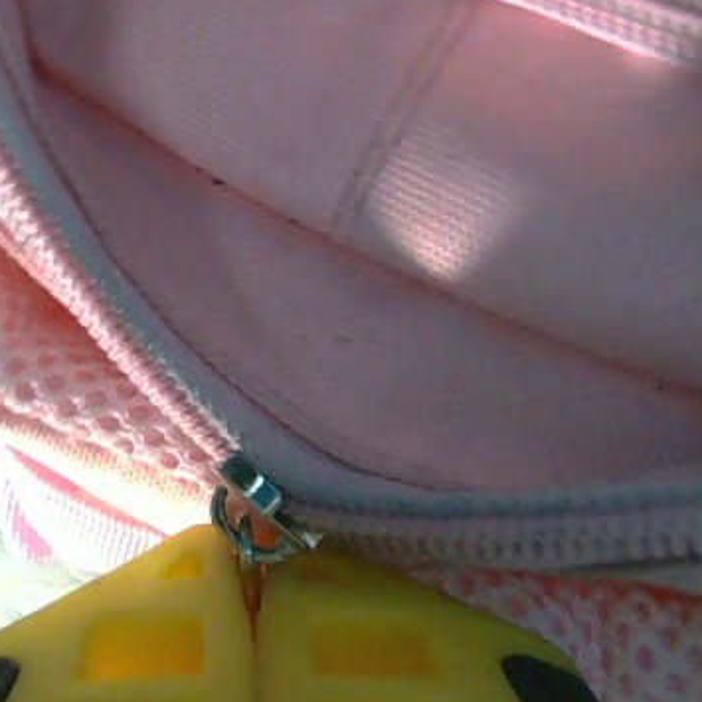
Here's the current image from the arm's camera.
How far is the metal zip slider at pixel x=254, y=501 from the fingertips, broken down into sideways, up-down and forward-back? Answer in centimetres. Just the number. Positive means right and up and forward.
[0.0, 1.3, -0.1]
